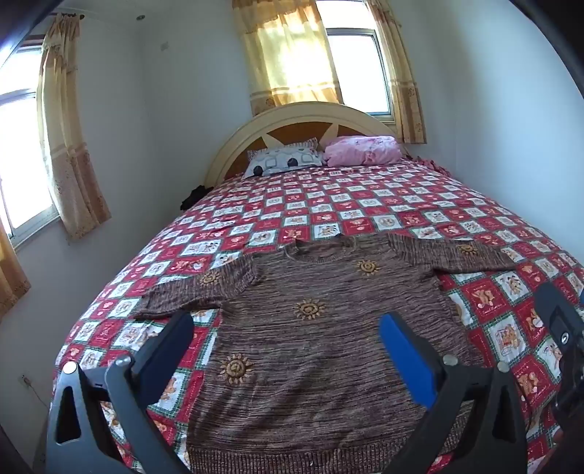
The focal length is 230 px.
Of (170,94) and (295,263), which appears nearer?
(295,263)

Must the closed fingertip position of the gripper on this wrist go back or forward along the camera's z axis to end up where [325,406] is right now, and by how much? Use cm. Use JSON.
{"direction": "forward", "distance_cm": 9.4}

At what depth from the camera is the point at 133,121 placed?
147.1cm

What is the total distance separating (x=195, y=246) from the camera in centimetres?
72.5

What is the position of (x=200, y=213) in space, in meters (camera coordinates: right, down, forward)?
(-0.443, -0.183, 1.086)

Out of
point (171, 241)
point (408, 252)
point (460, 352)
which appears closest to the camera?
point (460, 352)

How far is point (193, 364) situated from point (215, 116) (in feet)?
6.798

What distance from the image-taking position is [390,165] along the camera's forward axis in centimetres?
131.6

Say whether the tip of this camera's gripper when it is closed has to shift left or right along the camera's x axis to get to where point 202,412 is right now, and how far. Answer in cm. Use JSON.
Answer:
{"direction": "left", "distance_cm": 11.5}

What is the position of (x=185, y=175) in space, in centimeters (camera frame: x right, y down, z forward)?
(-101.1, -74.0, 199.9)

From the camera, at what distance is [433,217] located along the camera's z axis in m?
0.608

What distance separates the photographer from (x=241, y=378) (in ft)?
0.909

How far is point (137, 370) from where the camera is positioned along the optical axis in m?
0.060

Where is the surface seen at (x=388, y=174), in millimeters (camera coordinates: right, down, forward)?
(589, -430, 1146)

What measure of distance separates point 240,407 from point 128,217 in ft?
5.920

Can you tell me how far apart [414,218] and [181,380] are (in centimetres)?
72.6

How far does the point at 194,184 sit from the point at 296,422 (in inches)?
87.75

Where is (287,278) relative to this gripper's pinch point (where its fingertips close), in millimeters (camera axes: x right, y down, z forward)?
(1, 29, 346)

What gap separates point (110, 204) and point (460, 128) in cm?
313.3

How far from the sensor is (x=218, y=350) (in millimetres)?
327

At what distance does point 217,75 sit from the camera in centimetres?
153.4

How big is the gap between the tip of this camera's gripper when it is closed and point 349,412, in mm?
197

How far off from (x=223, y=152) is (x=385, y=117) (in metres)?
1.534

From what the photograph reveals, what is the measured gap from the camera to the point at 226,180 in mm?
1906

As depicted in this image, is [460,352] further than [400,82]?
No

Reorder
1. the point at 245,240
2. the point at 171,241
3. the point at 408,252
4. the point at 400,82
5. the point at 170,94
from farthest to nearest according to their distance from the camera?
1. the point at 170,94
2. the point at 400,82
3. the point at 171,241
4. the point at 245,240
5. the point at 408,252

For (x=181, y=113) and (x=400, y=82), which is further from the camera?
(x=181, y=113)
